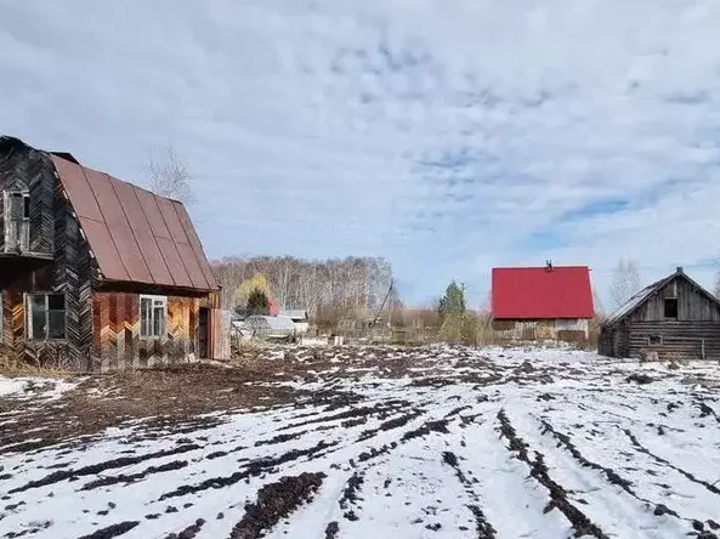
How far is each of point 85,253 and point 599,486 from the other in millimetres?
16666

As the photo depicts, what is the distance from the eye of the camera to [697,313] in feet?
87.5

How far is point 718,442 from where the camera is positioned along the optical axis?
848cm

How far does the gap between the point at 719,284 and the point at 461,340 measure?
25065 millimetres

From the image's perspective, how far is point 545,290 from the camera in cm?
4491

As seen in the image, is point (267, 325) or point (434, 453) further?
point (267, 325)

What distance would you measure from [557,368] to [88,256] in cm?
1757

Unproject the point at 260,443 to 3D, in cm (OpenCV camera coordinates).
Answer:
(-156, 276, 858)

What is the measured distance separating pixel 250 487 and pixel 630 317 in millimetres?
25545

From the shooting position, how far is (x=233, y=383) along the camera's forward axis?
16292 mm

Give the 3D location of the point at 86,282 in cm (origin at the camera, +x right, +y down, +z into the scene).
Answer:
(-872, 49, 1795)

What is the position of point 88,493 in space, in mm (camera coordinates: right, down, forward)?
(-3070, 2550, 6145)

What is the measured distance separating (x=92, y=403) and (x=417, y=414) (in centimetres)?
727

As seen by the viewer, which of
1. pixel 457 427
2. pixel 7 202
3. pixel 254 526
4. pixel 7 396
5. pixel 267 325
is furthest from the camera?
pixel 267 325

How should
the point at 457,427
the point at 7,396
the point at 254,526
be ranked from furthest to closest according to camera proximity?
the point at 7,396 → the point at 457,427 → the point at 254,526

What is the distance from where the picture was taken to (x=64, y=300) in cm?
1815

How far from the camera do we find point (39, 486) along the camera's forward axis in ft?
21.0

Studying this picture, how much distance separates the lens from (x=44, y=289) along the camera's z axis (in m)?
18.3

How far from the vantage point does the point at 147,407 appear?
12.0m

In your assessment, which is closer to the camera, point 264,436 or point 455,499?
point 455,499

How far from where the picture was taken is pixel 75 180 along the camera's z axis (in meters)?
19.3

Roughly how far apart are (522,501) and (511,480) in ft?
2.83

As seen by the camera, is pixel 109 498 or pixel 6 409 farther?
pixel 6 409
